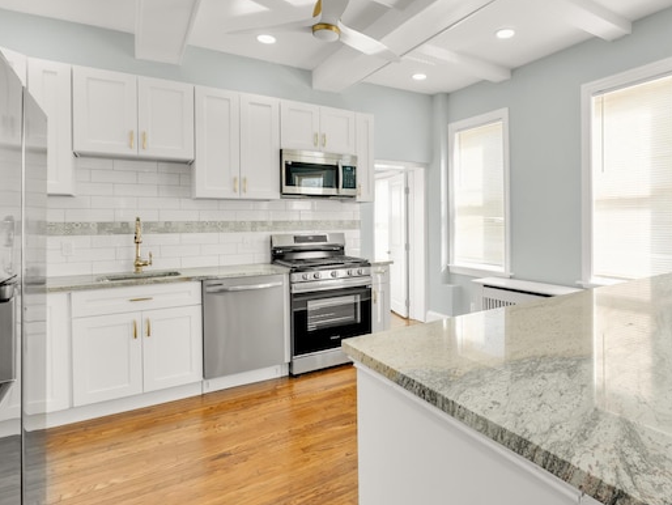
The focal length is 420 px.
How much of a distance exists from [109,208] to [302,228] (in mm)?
1679

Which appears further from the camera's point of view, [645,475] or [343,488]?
[343,488]

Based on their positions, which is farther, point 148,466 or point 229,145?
point 229,145

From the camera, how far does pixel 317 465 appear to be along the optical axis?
7.34 ft

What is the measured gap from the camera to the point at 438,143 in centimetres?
511

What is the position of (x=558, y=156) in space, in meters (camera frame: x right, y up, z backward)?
(2.08, 0.89, -3.82)

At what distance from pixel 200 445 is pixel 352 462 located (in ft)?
3.02

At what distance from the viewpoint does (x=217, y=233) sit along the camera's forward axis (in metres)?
3.90

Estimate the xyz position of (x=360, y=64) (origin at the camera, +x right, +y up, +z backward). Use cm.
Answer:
(22, 164, -375)

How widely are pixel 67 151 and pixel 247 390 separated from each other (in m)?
2.15

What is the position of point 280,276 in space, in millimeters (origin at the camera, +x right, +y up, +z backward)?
(-446, -201, -3505)

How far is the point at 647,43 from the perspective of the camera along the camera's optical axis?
10.3 ft

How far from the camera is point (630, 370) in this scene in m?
0.79

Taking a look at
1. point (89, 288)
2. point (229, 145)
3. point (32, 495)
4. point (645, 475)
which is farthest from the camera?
point (229, 145)

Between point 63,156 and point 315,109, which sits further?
point 315,109

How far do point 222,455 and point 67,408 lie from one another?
47.5 inches

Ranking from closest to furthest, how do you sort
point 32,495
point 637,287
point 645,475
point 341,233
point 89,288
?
1. point 645,475
2. point 32,495
3. point 637,287
4. point 89,288
5. point 341,233

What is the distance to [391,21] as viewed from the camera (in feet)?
10.1

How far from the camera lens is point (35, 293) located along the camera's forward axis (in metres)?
1.61

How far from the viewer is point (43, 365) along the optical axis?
1715 mm

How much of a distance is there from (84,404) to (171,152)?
6.22 feet

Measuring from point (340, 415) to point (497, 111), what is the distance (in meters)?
3.48

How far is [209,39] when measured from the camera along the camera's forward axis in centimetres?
367
